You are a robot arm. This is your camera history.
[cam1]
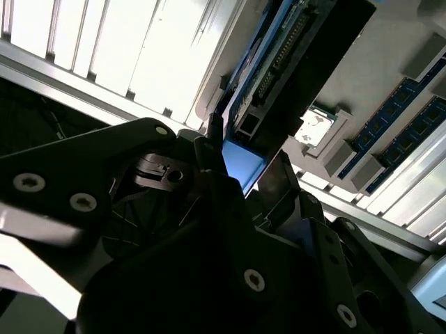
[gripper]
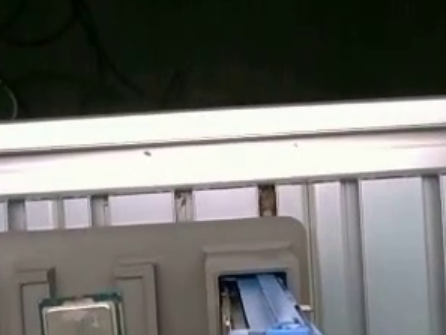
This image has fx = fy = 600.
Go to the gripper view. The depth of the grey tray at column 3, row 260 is 27.6 cm.
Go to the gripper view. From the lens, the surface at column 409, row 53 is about 112.8 cm away.
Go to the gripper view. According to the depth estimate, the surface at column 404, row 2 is 112.7 cm from the camera.
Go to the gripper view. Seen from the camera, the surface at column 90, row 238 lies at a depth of 27.8 cm.
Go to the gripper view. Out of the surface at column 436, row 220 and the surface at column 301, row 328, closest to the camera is the surface at column 301, row 328.
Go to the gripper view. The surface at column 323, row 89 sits 112.6 cm from the camera.
